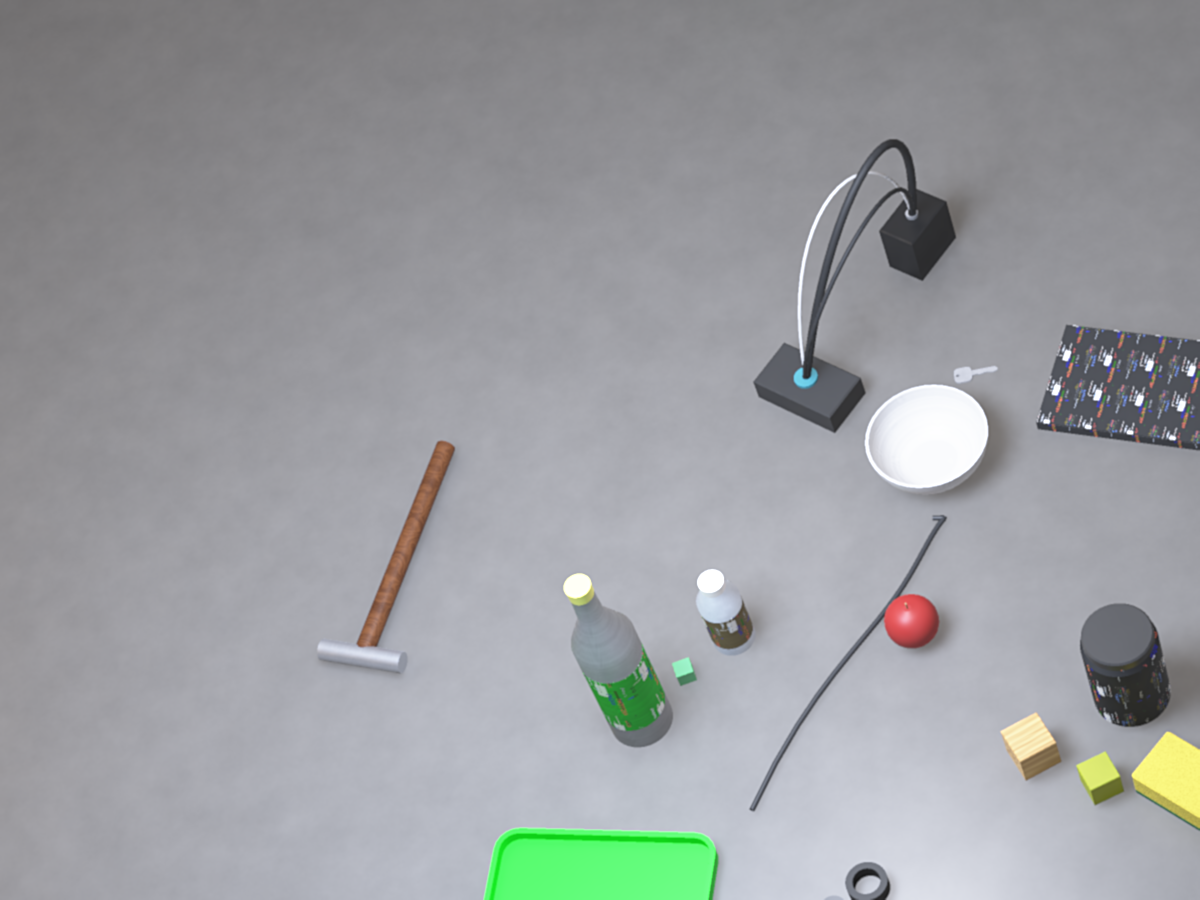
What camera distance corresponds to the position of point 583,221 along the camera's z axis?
4516 millimetres

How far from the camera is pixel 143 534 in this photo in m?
4.406

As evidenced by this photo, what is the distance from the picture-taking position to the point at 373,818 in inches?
160.50

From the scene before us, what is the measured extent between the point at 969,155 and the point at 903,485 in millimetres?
547

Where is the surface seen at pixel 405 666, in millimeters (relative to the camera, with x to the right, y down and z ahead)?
(-237, 264, 4185)

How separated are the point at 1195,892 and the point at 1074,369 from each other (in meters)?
0.717

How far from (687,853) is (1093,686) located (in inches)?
19.77

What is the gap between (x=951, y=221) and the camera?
4.317 metres

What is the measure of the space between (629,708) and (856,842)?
0.998ft

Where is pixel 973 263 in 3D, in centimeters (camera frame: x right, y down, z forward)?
(46.9, -23.4, 431.6)

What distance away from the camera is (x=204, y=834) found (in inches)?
162.37

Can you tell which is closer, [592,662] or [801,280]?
[592,662]

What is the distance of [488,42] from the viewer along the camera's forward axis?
4741mm

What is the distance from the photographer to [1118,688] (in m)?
3.816

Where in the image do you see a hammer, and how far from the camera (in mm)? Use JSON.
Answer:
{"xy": [392, 579], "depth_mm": 4237}

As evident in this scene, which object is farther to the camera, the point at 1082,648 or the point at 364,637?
the point at 364,637

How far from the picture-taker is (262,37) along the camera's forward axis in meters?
4.857

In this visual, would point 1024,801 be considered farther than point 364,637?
No
